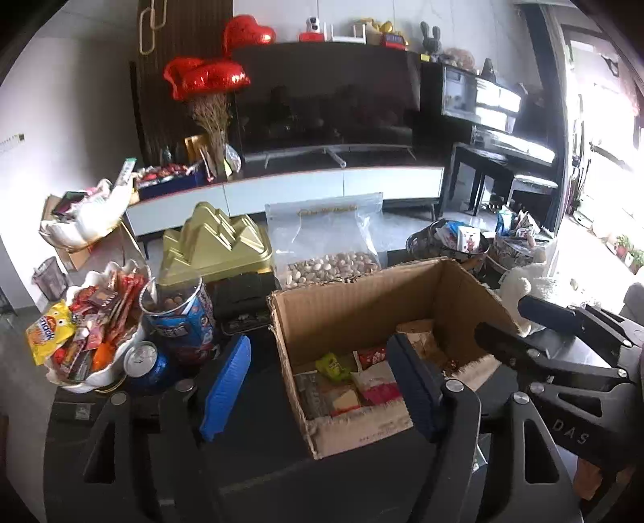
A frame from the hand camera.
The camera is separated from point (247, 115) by 118.8 cm.
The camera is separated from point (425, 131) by 139.4 cm.
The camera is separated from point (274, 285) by 36.8 cm.
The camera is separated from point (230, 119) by 115.9 cm.
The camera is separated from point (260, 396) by 30.8 cm.
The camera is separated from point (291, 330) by 29.1 cm.
